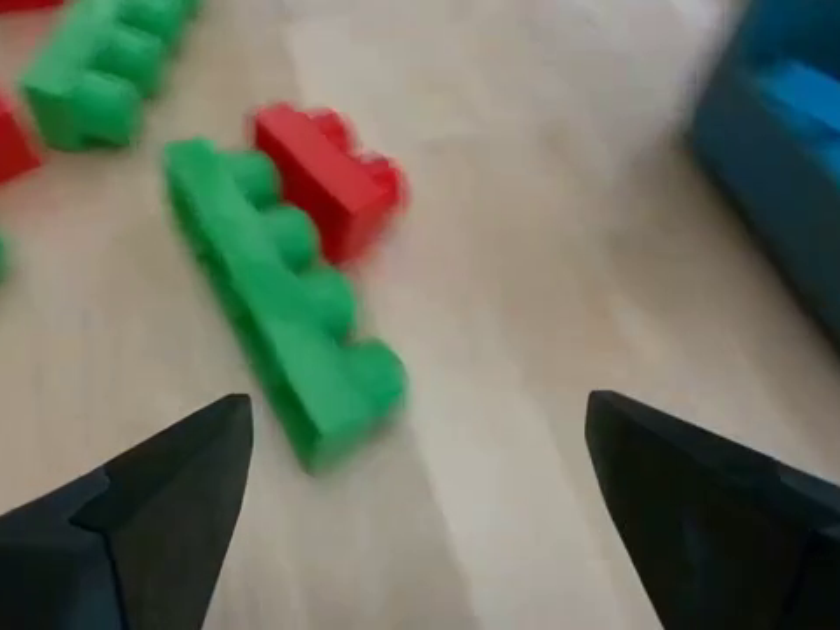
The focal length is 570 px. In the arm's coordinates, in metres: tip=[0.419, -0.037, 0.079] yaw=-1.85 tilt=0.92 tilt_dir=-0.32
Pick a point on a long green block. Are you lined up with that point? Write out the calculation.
Long green block: pixel (282, 298)
Spot straight below the gripper: (384, 522)
Error right in the picture ~ -0.035 m
Error up in the picture ~ 0.063 m
Picture right, in the arm's axes = (cos(yaw), sin(yaw)) = (cos(-1.85), sin(-1.85)) = (-0.276, -0.961)
Picture up, in the arm's axes = (-sin(yaw), cos(yaw)) = (0.961, -0.276)
Move = error right * picture right + error up * picture up = -0.035 * (-0.276, -0.961) + 0.063 * (0.961, -0.276) = (0.070, 0.016) m
New position = tip + move = (0.419, -0.037) + (0.070, 0.016) = (0.489, -0.021) m
Distance to move = sqrt(0.070**2 + 0.016**2) = 0.072 m
Lined up (within 0.02 m)? 0.072 >= 0.02, so no
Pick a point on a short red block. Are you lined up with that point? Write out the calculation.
Short red block: pixel (326, 167)
Spot straight below the gripper: (384, 522)
Error right in the picture ~ -0.023 m
Error up in the picture ~ 0.120 m
Picture right, in the arm's axes = (cos(yaw), sin(yaw)) = (cos(-1.85), sin(-1.85)) = (-0.276, -0.961)
Picture up, in the arm's axes = (-sin(yaw), cos(yaw)) = (0.961, -0.276)
Move = error right * picture right + error up * picture up = -0.023 * (-0.276, -0.961) + 0.120 * (0.961, -0.276) = (0.122, -0.011) m
New position = tip + move = (0.419, -0.037) + (0.122, -0.011) = (0.541, -0.048) m
Distance to move = sqrt(0.122**2 + (-0.011)**2) = 0.122 m
Lined up (within 0.02 m)? 0.122 >= 0.02, so no
